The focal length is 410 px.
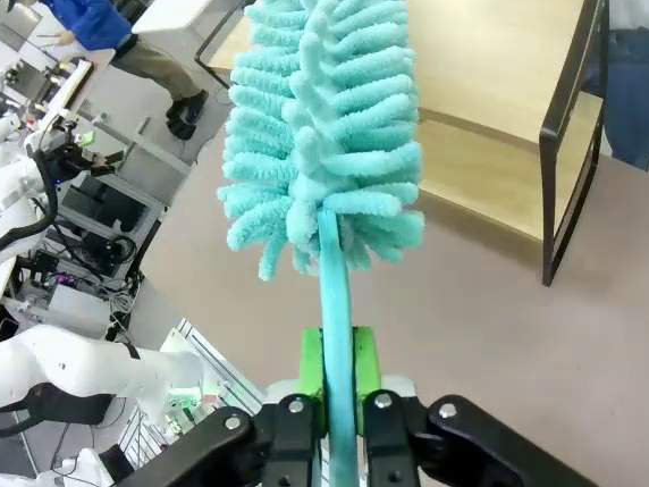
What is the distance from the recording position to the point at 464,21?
28.3 cm

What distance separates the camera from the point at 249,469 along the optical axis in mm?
95

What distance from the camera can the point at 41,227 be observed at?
679mm

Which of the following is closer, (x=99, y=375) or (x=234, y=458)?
(x=234, y=458)

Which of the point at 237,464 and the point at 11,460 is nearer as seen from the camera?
the point at 237,464

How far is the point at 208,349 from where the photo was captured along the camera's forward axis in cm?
93.0

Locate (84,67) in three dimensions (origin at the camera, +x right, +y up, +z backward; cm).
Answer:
(-120.9, 88.9, -168.4)

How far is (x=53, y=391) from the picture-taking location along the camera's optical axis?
1.756 meters

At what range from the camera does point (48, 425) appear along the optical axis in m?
2.391

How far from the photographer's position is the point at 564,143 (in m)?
0.390

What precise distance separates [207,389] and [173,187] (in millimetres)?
1797

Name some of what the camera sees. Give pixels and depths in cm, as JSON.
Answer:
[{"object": "duster", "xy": [323, 132], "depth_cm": 12.5}, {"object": "shelf", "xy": [500, 65], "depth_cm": 25.4}]

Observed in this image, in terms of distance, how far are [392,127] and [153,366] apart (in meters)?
0.833

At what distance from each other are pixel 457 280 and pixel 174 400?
0.656 m

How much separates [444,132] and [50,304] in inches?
89.08

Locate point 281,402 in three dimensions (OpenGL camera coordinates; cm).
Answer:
(-1.2, -4.3, -10.6)

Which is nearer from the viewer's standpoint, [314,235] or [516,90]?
[314,235]

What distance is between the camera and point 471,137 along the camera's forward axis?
44.9 centimetres
